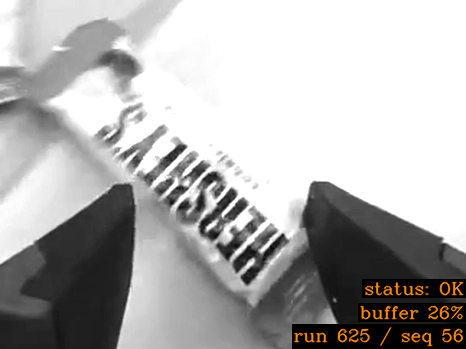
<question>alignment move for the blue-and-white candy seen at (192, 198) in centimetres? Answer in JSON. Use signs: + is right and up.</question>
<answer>{"right_cm": -0.8, "up_cm": 0.3}</answer>
